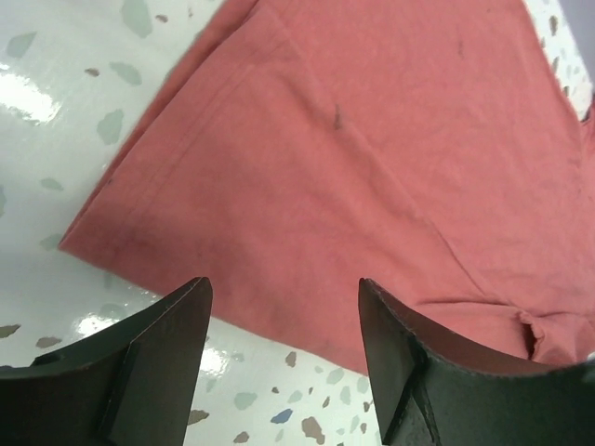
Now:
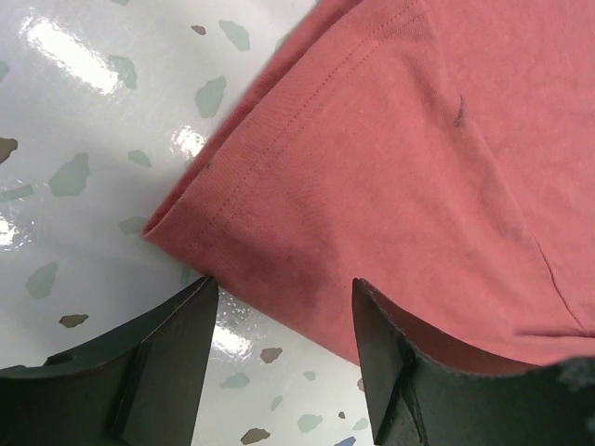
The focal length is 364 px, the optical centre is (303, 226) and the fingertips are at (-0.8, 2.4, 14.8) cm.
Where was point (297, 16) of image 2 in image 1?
[179, 51]
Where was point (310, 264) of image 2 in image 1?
[219, 257]
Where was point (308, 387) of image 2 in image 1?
[238, 368]
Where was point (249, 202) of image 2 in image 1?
[152, 209]
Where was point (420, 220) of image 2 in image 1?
[316, 211]
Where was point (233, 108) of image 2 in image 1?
[131, 133]
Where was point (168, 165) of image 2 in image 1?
[78, 187]
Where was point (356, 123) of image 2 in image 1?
[244, 134]
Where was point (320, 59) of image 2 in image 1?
[202, 85]
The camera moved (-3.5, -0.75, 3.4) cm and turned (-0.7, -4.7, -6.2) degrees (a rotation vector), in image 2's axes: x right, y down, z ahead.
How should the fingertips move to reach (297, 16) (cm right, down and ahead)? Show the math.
In image 1: (179, 51)
Lens distortion: small
With the camera's turn undone = (179, 51) rotated by (0.7, 4.7, 6.2) degrees = (230, 39)
Disparity in x = 230 − 297 = -67 px
Pixels from centre = 230 − 303 = -73 px
Depth = (focal length × move right − pixels from centre × move ahead) / disparity = (364 × (-3.5) − (-73) × 3.4) / (-67) = (-1274 − (-248.2)) / (-67) = -1025.8 / (-67) = 15.3 cm
Right of the camera = (x − centre x) × depth / focal length = (297 − 303) × 15.3 / 364 = -0.3 cm
Down from the camera = (y − centre y) × depth / focal length = (16 − 226) × 15.3 / 364 = -8.8 cm
From the fingertips = (right, down, depth) − fingertips = (-0.3, -8.8, 15.3) − (-0.8, 2.4, 14.8) = (0.5, -11.2, 0.5) cm
Between the fingers? no
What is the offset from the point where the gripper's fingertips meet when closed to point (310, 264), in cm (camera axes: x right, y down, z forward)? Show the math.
In image 1: (219, 257)
Lens distortion: small
With the camera's turn undone = (219, 257) rotated by (0.7, 4.7, 6.2) degrees = (247, 245)
Disparity in x = 247 − 310 = -63 px
Pixels from centre = 247 − 303 = -56 px
Depth = (focal length × move right − pixels from centre × move ahead) / disparity = (364 × (-3.5) − (-56) × 3.4) / (-63) = (-1274 − (-190.4)) / (-63) = -1083.6 / (-63) = 17.2 cm
Right of the camera = (x − centre x) × depth / focal length = (310 − 303) × 17.2 / 364 = 0.3 cm
Down from the camera = (y − centre y) × depth / focal length = (264 − 226) × 17.2 / 364 = 1.8 cm
From the fingertips = (right, down, depth) − fingertips = (0.3, 1.8, 17.2) − (-0.8, 2.4, 14.8) = (1.1, -0.6, 2.4) cm
Between the fingers? no
